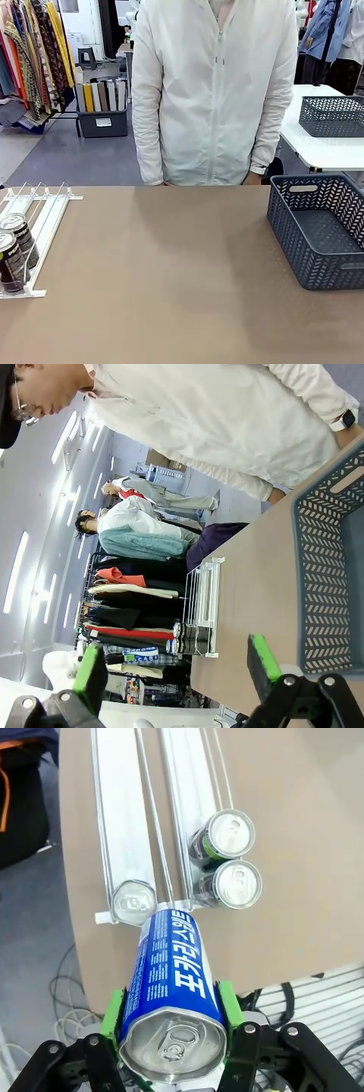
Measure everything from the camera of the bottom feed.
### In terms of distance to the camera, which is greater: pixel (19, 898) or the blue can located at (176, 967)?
Pixel (19, 898), I'd say.

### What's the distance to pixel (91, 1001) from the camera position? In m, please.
Roughly 0.43 metres.

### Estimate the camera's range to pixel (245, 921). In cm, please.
46 centimetres from the camera.

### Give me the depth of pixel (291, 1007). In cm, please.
62 centimetres or so.

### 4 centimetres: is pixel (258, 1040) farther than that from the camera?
Yes.

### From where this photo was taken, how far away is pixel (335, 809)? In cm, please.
Looks like 47 centimetres.

